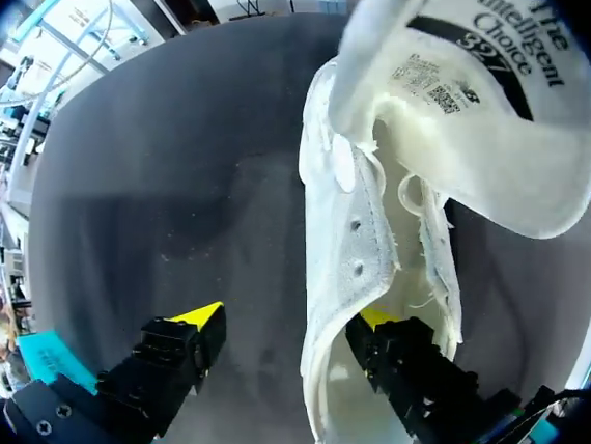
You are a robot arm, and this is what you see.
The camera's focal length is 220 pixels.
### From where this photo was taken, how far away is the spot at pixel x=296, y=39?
0.201 m.

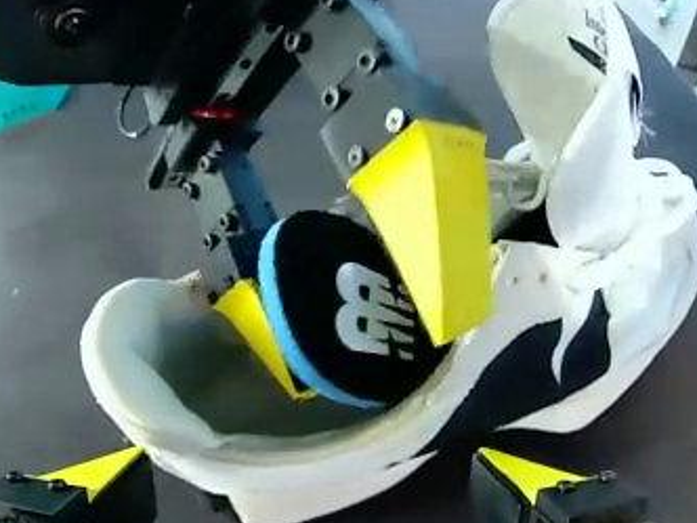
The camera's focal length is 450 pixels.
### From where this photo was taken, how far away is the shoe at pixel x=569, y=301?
0.123 m.

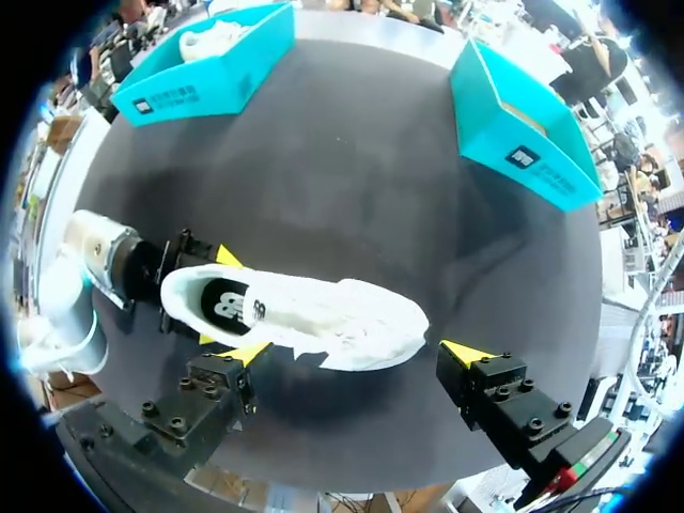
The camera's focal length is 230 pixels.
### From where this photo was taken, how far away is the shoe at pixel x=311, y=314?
0.194 m.

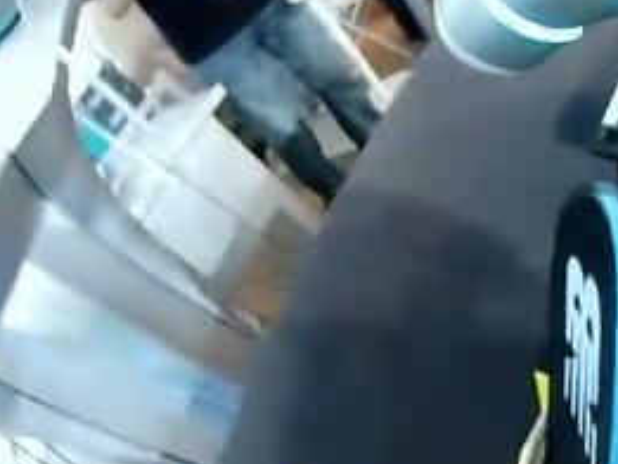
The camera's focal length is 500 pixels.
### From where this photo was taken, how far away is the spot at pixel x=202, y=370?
0.700 m.

